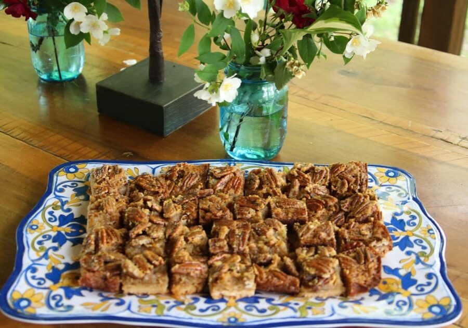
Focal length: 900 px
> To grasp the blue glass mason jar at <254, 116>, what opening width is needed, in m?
0.085 m
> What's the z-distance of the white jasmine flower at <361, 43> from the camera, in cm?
103.7 cm
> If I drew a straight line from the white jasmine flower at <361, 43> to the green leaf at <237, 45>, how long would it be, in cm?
14.3 cm
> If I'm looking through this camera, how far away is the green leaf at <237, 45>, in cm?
103.1 cm
